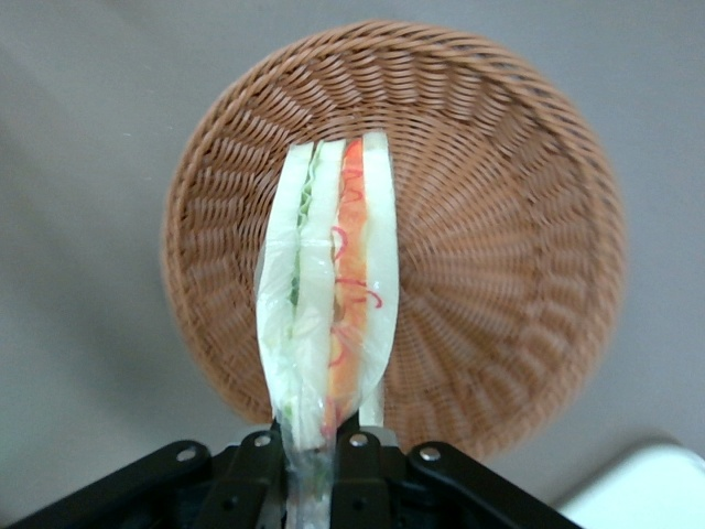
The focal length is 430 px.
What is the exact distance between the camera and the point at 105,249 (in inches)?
13.92

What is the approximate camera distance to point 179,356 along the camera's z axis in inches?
14.34

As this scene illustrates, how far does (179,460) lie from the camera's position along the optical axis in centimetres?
10.6

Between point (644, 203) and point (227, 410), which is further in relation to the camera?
point (227, 410)

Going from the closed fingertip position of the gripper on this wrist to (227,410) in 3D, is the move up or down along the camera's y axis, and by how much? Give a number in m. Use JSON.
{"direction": "down", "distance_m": 0.069}

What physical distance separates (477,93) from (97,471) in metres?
0.456

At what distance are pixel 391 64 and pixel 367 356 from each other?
19.1cm

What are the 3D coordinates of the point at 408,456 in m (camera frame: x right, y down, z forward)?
(0.014, 0.049, 0.111)

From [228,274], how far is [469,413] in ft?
0.668

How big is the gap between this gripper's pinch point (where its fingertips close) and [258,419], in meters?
0.163

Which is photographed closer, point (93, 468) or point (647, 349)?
point (647, 349)

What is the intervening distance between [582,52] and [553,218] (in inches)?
4.43

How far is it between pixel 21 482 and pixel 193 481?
0.446 meters

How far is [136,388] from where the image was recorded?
0.376 meters

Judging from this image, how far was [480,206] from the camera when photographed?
291mm

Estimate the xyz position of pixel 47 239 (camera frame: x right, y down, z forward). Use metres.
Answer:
(-0.260, -0.026, 0.358)

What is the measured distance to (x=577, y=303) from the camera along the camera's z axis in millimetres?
268

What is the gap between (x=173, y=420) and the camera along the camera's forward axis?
37.8 cm

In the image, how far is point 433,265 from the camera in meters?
0.305

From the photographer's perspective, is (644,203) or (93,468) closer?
(644,203)

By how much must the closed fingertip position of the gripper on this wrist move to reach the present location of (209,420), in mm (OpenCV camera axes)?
(-116, 79, 210)

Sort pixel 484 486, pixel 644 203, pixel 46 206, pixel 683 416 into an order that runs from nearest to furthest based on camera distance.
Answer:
pixel 484 486, pixel 644 203, pixel 683 416, pixel 46 206

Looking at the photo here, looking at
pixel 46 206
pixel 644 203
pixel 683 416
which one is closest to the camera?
pixel 644 203

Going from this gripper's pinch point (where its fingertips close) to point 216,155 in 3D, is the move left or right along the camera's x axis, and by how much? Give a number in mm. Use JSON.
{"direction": "left", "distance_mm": 79}

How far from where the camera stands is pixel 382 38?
0.787 ft

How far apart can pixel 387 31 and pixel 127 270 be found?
0.274 metres

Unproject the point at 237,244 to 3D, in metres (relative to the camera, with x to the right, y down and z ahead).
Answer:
(-0.089, -0.020, 0.323)
